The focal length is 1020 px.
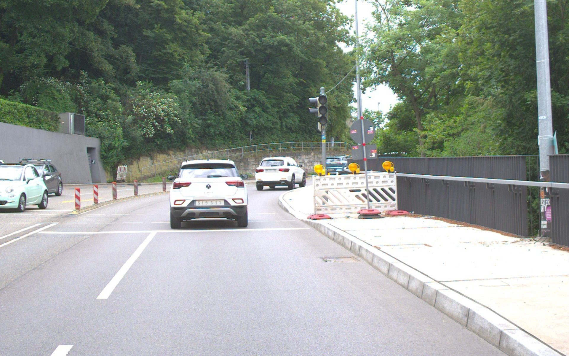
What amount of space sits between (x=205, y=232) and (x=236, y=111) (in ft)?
181

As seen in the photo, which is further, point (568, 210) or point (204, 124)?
point (204, 124)

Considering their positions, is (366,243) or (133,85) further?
(133,85)

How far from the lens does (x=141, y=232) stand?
72.6 feet

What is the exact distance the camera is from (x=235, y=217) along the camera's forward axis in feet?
73.7

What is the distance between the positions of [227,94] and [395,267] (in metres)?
62.4

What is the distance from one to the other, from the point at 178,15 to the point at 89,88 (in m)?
11.7

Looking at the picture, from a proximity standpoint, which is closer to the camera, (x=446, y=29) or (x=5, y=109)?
(x=446, y=29)

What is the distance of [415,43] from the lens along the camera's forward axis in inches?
1703

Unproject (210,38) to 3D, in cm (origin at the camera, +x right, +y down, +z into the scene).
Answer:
(-539, -1012, 7615)

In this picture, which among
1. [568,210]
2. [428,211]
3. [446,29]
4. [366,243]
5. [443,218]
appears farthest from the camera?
[446,29]

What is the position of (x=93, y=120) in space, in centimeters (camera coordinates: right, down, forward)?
(-1163, -330, 6254)

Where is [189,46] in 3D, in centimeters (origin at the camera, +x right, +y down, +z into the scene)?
(-696, -954, 7606)

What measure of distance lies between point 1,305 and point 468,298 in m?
4.94

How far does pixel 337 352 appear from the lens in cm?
813

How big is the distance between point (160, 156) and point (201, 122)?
5330mm

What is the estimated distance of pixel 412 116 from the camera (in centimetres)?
4557

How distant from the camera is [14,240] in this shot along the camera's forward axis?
65.0 ft

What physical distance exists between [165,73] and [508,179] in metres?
60.0

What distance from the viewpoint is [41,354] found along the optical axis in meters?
8.12

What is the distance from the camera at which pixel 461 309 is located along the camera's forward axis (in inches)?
381

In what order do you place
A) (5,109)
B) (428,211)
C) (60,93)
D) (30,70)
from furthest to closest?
(30,70) > (60,93) > (5,109) > (428,211)

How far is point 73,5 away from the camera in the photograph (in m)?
59.6
